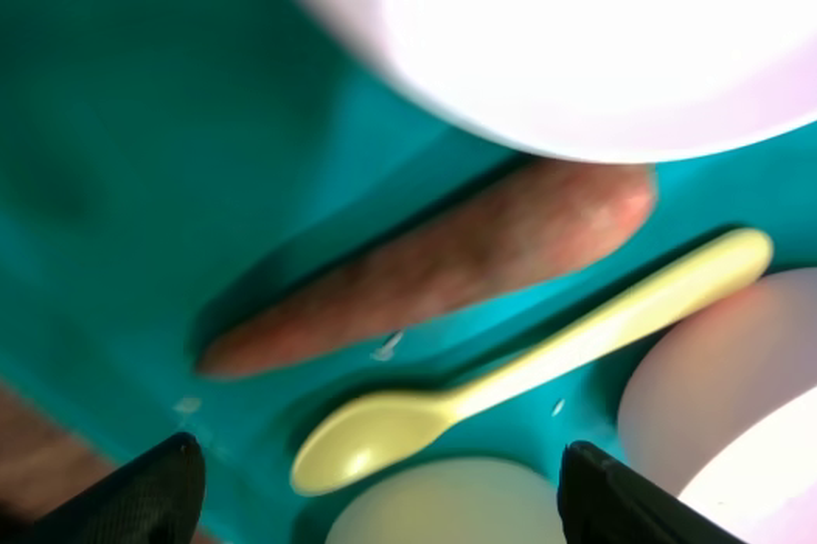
how far is the hand from the round plate located at (615, 62) at the finger tips
Answer in cm. Answer: 9.4 cm.
how far ahead along the gripper direction is the pale yellow spoon located at (538, 366)
Answer in cm. Answer: 5.5 cm.
Tell me the sideways offset of the pale yellow spoon located at (538, 366) relative to the end effector. Answer in cm. Answer: Right 4.7 cm.
